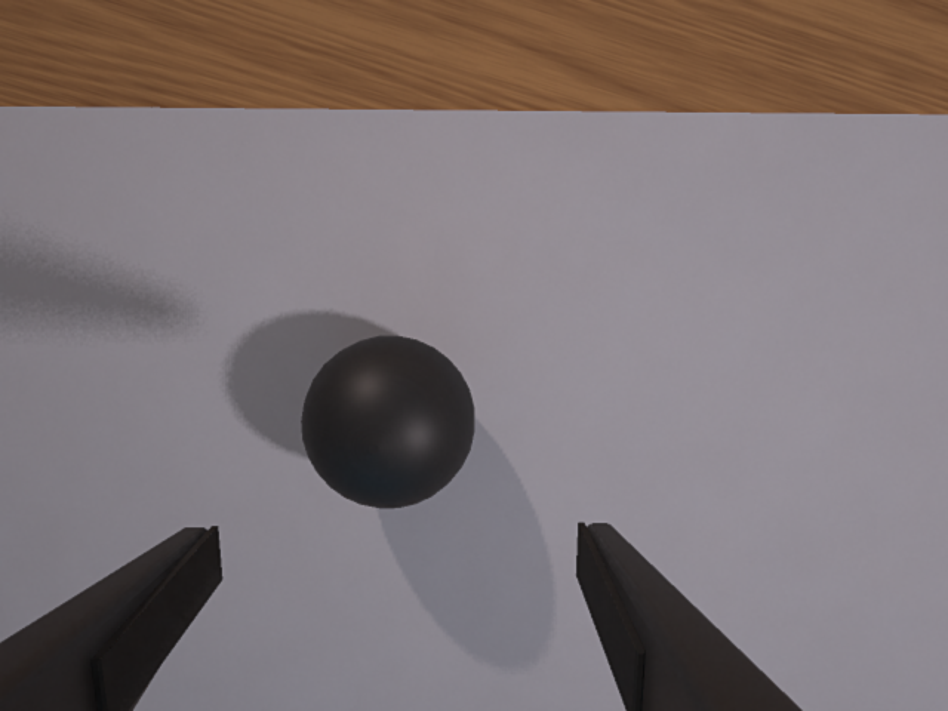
The scene depth at the surface at (x=901, y=89) is 0.227 m.
In the camera picture, the jaws need to travel toward the surface at (x=839, y=182) by going up.
The TCP reaches the surface at (x=311, y=116) after a tool-frame translation of 0.050 m to the left, 0.108 m up and 0.157 m forward.
For a straight-on approach to the surface at (x=901, y=89), shift the end effector 0.190 m to the right and 0.117 m up.
The approach depth from the fingertips to the ball at pixel (x=388, y=421) is about 0.089 m.
